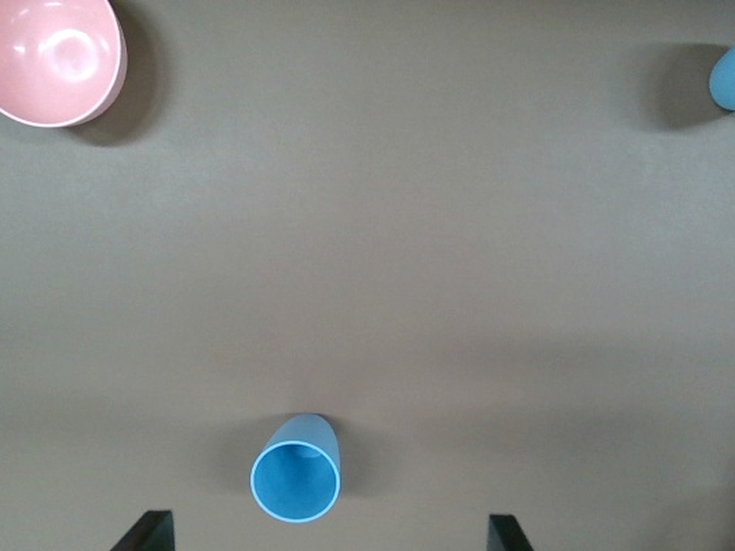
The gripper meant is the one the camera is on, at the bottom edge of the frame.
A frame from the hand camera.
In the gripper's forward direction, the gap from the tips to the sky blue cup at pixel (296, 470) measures 37 cm.
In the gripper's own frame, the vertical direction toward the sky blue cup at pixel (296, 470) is down.
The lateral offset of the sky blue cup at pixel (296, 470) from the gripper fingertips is 6 cm to the left.
